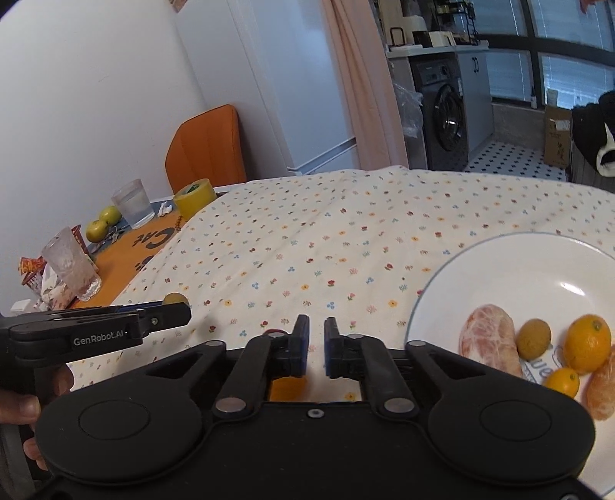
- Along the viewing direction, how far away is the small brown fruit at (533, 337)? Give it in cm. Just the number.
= 14.0
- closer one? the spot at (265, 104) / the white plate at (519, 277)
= white plate at (519, 277)
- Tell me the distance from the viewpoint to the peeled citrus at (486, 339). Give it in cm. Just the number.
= 15.2
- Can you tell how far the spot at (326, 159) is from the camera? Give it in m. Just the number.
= 1.057
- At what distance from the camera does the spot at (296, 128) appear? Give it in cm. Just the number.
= 92.8
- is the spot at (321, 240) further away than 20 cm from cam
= yes
